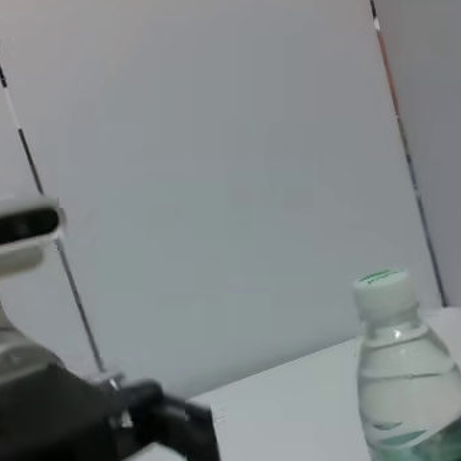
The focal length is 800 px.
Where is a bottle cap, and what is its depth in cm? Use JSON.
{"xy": [383, 295], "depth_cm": 40.7}
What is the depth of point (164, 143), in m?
0.86
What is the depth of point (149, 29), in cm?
83.4
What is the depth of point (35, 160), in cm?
83.1
